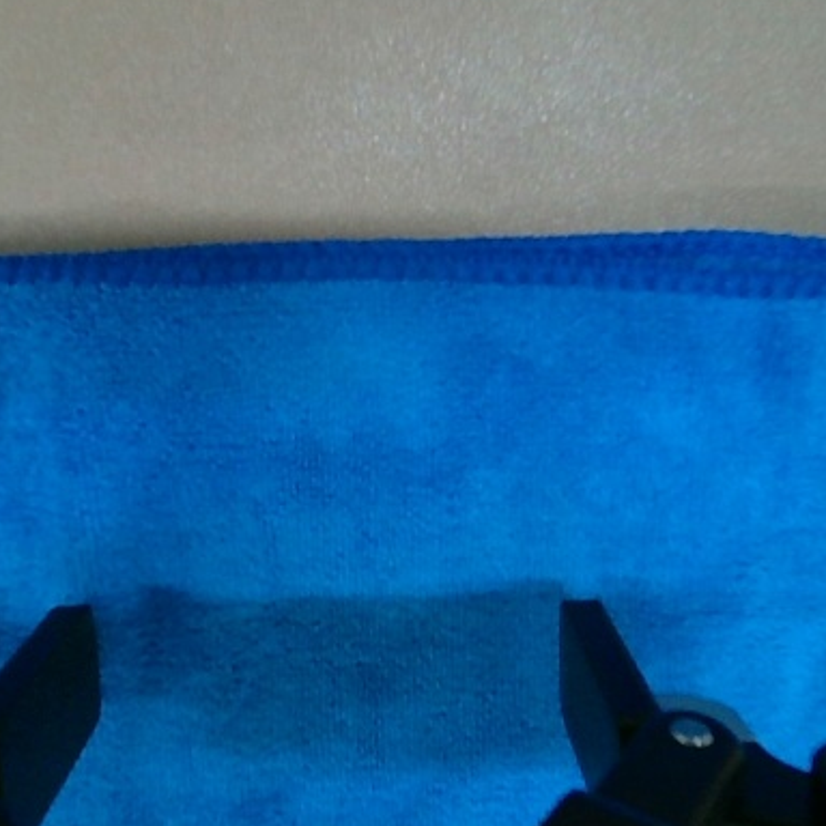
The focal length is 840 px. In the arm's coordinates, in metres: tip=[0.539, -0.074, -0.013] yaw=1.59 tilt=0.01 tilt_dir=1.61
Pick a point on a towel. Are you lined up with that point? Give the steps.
Towel: pixel (328, 472)
Where the gripper would land: (329, 622)
Gap right in the picture ≈ 0.001 m
Gap up in the picture ≈ 0.034 m
Picture right, in the arm's axes = (cos(yaw), sin(yaw)) = (cos(1.59), sin(1.59)) = (-0.019, 1.000)
Picture up, in the arm's axes = (-sin(yaw), cos(yaw)) = (-1.000, -0.019)
Move = gap right × picture right + gap up × picture up = 0.001 × (-0.019, 1.000) + 0.034 × (-1.000, -0.019) = (-0.034, 0.000) m
New position = tip + move = (0.539, -0.074) + (-0.034, 0.000) = (0.505, -0.074) m
Distance to move = √((-0.034)² + 0.000²) = 0.034 m
Lined up (within 0.02 m)? 0.034 ≥ 0.02, so no
